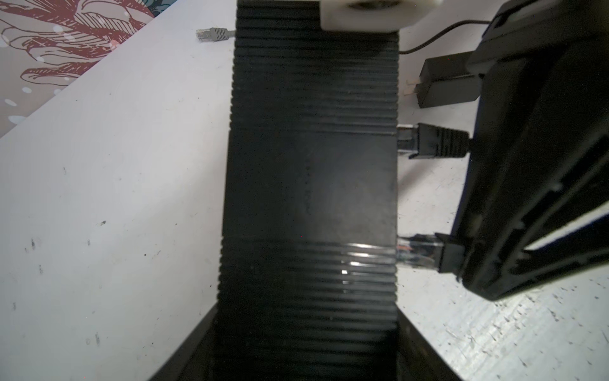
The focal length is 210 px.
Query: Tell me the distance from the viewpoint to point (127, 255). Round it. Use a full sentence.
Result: Along the camera's viewing axis, point (127, 255) is 23 centimeters out.
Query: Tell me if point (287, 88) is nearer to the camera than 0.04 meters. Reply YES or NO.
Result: NO
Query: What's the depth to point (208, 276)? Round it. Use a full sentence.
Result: The distance from the camera to point (208, 276) is 20 centimeters.
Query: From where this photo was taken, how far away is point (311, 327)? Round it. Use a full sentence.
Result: The camera sees point (311, 327) at a depth of 8 centimeters.
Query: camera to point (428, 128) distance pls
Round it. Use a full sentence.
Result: In this image, the depth of point (428, 128) is roughly 9 centimeters.
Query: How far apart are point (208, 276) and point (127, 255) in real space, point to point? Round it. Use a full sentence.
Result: The direct distance between point (208, 276) and point (127, 255) works out to 10 centimeters.
